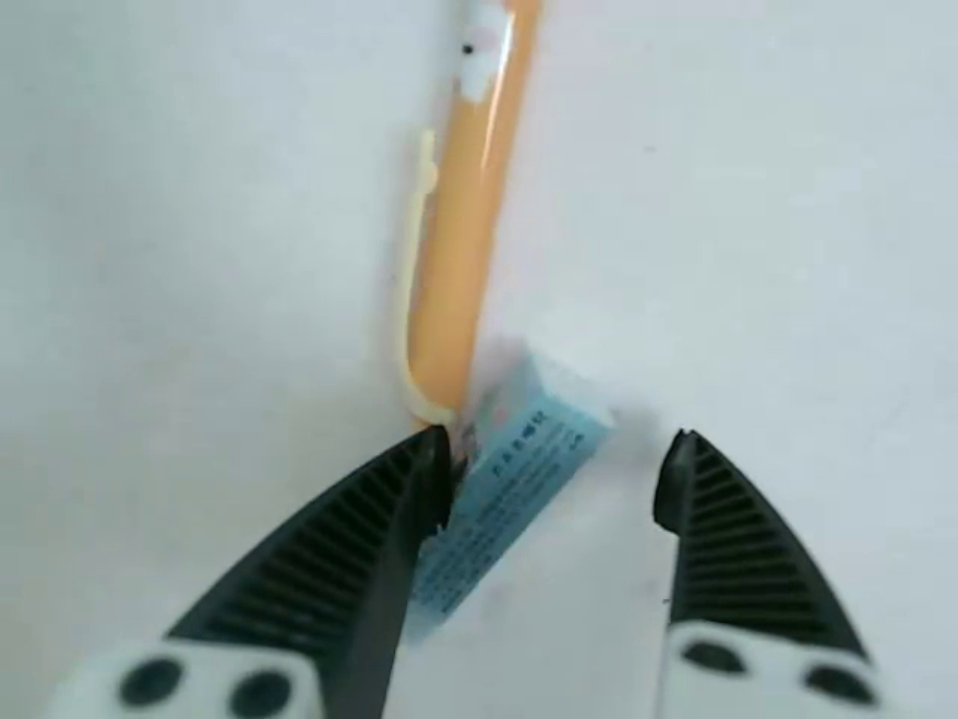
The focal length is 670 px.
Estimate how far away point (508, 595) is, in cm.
15.9
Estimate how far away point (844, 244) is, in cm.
13.4
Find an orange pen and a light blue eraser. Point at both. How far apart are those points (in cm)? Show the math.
Orange pen: pixel (446, 268), depth ≈ 13.4 cm
Light blue eraser: pixel (536, 427), depth ≈ 12.6 cm
Gap across the image ≈ 3.5 cm
Depth gap = 13.4 − 12.6 = 0.8 cm
Distance = √(gap across the image² + depth gap²) = √(3.5² + 0.8²) = 3.6 cm
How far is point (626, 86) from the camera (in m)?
0.127
